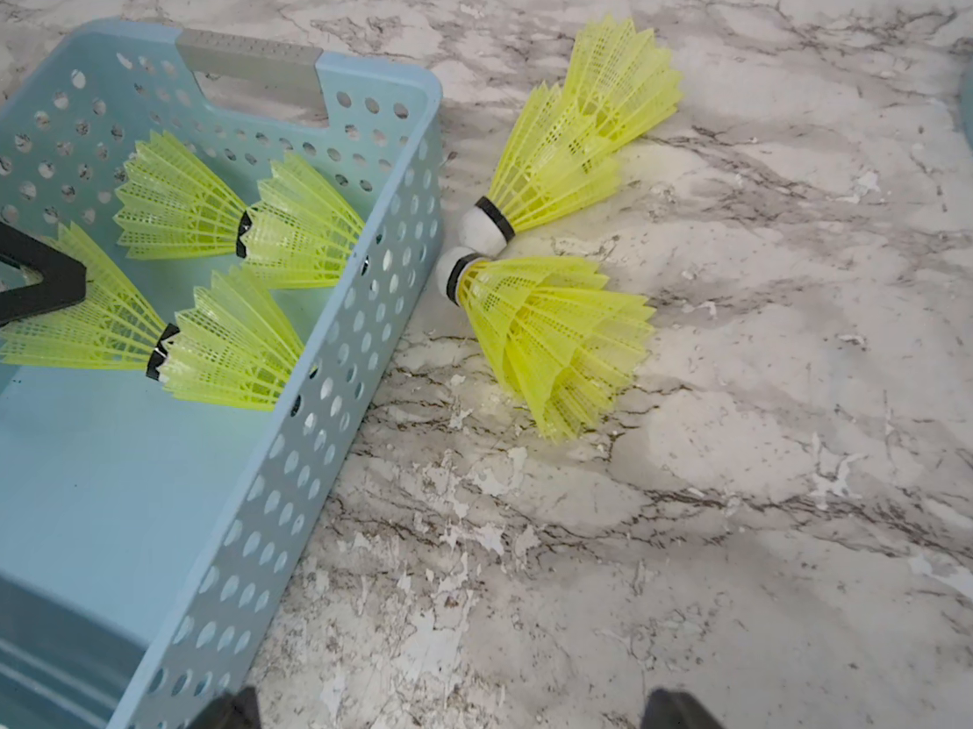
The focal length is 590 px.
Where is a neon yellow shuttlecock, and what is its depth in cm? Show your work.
Location: (232, 347)
Edge pixels: (203, 402), (265, 287)
Size in the image = sqrt((265 - 203)**2 + (402 - 287)**2) = 131 px
True size ~ 5.4 cm
Depth = focal length * true size / size in the image = 590 * 5.4 / 131 = 24.3 cm
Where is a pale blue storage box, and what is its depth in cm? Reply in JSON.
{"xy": [16, 545], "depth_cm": 27.0}
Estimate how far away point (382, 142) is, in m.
0.271
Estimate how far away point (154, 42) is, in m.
0.287
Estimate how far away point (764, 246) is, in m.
0.293
